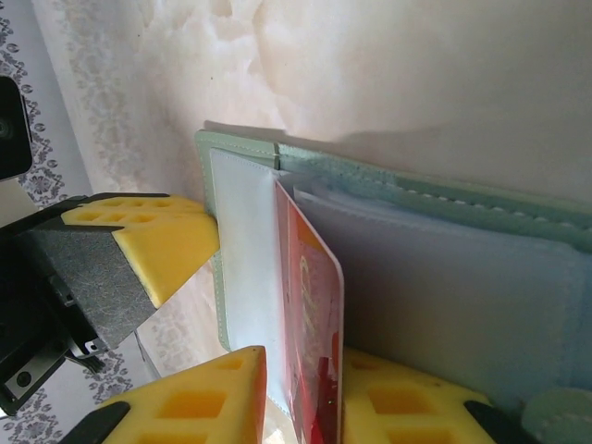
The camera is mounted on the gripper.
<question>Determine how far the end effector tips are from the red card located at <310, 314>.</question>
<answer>2.0 centimetres.</answer>
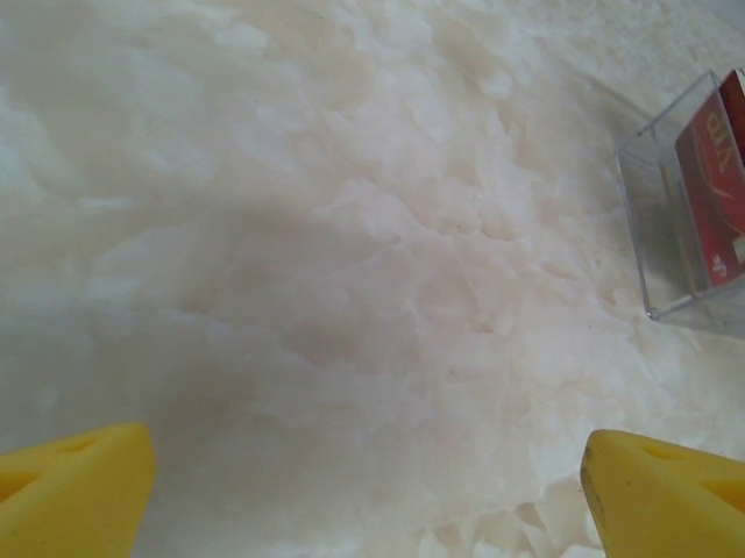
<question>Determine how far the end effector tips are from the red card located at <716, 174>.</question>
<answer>21.6 centimetres.</answer>
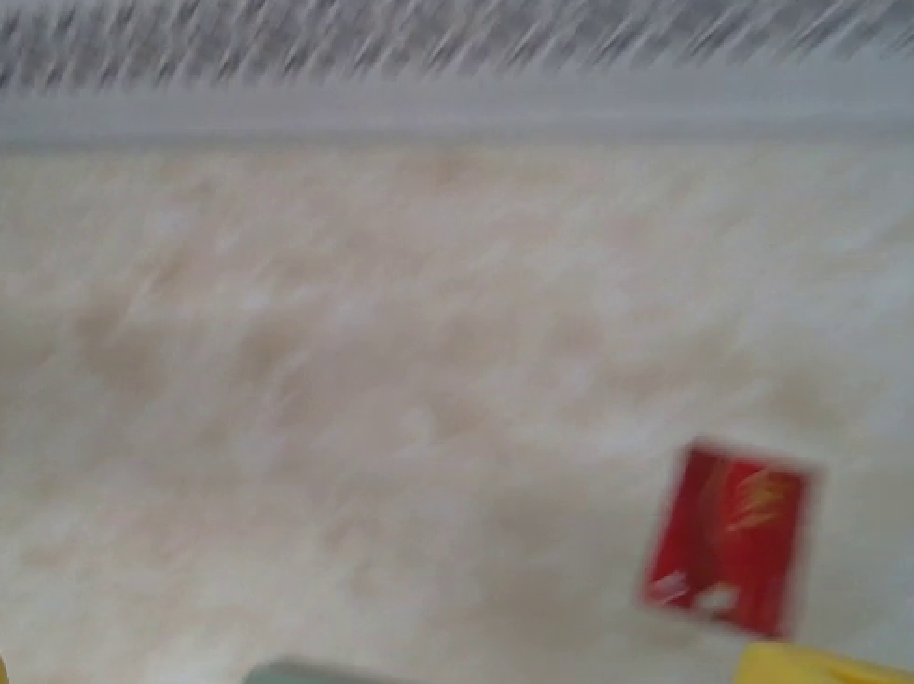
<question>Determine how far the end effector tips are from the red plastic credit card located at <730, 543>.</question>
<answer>26.2 centimetres.</answer>
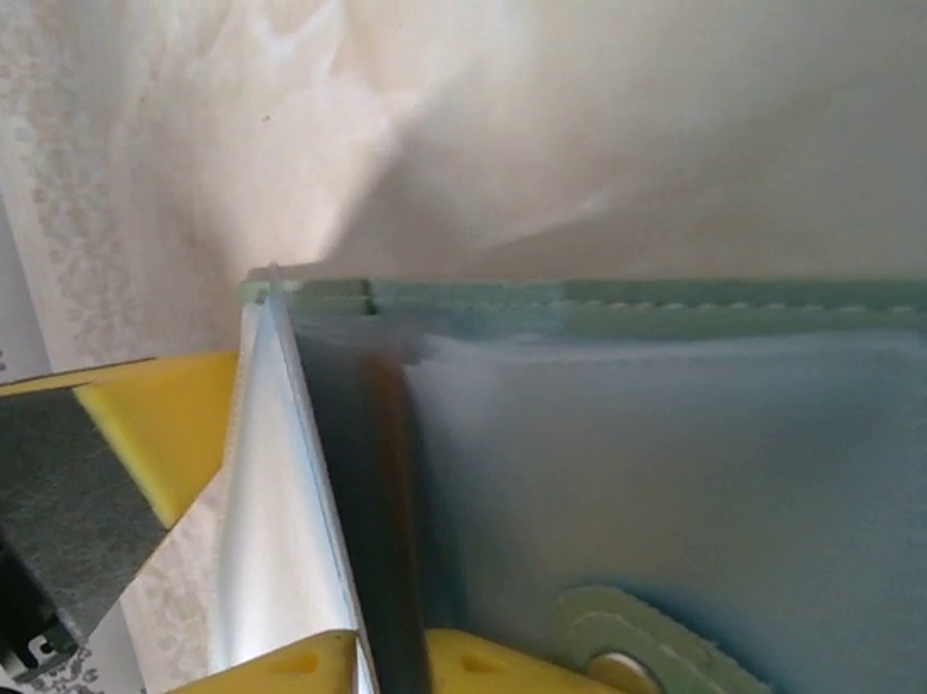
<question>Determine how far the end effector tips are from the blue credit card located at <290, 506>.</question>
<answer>5.6 centimetres.</answer>
